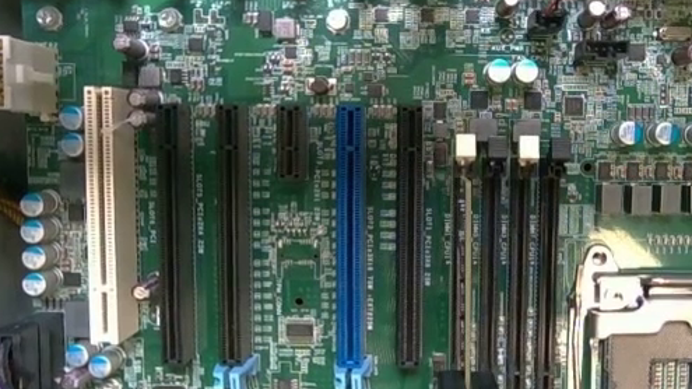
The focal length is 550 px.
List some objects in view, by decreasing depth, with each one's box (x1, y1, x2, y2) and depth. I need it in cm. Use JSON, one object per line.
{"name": "black memory slot", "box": [450, 172, 466, 369], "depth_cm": 19.8}
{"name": "black expansion slot", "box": [155, 104, 196, 365], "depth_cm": 19.2}
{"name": "black expansion slot", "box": [396, 106, 425, 368], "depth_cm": 18.9}
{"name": "black expansion slot", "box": [277, 106, 309, 182], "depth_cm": 18.9}
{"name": "black memory slot", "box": [478, 157, 505, 372], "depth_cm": 18.8}
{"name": "black expansion slot", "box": [217, 105, 252, 362], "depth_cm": 18.8}
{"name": "white expansion slot", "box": [84, 87, 140, 344], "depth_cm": 18.1}

